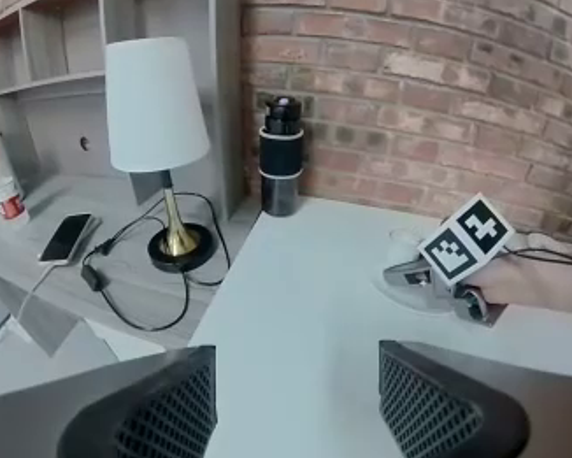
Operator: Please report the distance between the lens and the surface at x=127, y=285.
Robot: 17.2 in
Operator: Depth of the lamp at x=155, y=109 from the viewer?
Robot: 12.4 in
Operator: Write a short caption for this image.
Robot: Gripper's view of a desk by a brick-patterned wall
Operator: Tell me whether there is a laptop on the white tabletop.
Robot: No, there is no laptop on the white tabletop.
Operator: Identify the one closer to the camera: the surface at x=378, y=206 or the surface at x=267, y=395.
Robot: the surface at x=267, y=395
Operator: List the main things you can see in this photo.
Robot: A table lamp, a phone, cables, a dark bottle, a white tabletop, a brick-patterned wall, shelves, a hand and a gripper with black-and-white markers are in view.
